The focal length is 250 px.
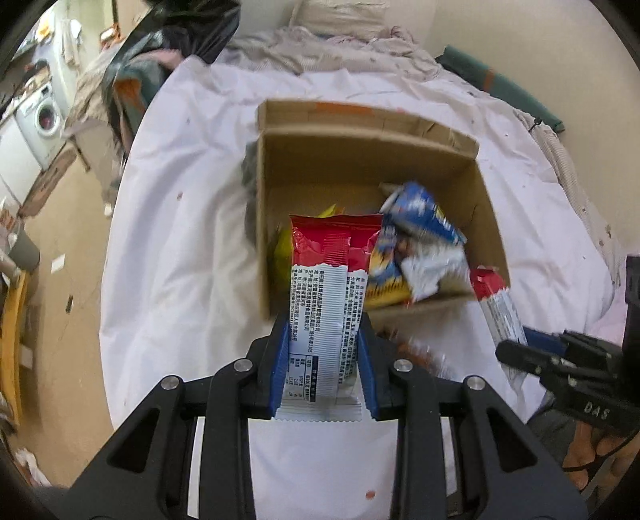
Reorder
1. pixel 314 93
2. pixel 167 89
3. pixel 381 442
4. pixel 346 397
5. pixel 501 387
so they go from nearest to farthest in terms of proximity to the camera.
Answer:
pixel 346 397 < pixel 381 442 < pixel 501 387 < pixel 167 89 < pixel 314 93

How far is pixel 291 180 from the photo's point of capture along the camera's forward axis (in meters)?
0.309

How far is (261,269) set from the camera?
188 millimetres

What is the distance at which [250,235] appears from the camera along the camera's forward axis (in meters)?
0.317

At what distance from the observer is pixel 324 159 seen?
0.902ft

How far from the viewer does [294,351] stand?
0.107 m

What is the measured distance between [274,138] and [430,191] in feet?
0.857

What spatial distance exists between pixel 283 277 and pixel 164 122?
0.373 metres

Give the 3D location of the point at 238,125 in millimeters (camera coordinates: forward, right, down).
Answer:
(441, -174, -273)

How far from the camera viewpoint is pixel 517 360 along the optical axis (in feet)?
0.391

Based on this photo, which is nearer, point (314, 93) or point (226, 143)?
point (226, 143)

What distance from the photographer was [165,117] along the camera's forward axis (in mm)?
335

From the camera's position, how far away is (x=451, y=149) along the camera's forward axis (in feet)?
0.871

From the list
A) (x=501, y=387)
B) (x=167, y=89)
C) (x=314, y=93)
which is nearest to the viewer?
(x=501, y=387)

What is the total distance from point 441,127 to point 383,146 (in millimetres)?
181

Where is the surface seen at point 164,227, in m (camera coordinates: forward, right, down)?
(0.305, -0.230, -0.043)

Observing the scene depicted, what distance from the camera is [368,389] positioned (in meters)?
0.075

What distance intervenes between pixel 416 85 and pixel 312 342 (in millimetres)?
902

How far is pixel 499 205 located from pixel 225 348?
53.2 centimetres

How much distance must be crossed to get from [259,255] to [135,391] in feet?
0.758

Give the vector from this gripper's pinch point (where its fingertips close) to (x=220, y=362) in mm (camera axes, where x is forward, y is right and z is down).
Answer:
(102, -109, 80)

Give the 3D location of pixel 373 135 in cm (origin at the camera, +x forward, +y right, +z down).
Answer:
(24.2, 5.6, -13.3)

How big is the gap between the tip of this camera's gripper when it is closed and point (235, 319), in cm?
16.6

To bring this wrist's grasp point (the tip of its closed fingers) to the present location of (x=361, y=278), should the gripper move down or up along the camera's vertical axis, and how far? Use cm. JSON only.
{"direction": "up", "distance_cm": 2.5}

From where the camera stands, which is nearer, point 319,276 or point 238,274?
point 319,276

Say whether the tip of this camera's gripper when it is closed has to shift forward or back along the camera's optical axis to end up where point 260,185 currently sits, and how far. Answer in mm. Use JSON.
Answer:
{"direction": "forward", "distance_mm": 76}

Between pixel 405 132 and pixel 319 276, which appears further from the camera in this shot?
pixel 405 132
